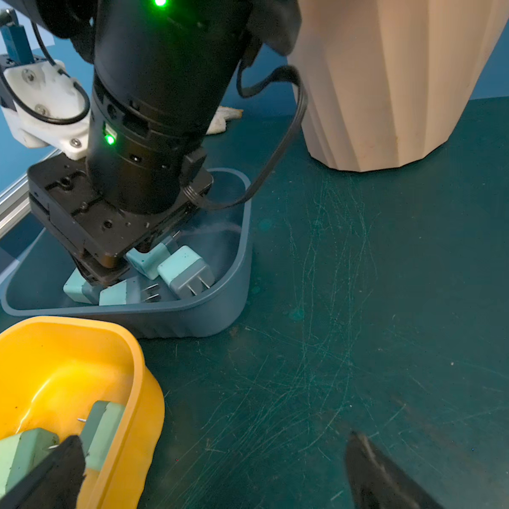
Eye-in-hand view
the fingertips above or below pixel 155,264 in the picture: below
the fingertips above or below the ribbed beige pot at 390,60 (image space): below
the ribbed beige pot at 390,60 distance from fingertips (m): 0.27
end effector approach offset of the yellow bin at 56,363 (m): 0.13
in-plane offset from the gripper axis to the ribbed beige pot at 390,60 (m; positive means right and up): 0.13, 0.12
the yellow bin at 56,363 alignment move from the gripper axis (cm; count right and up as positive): -14, -9
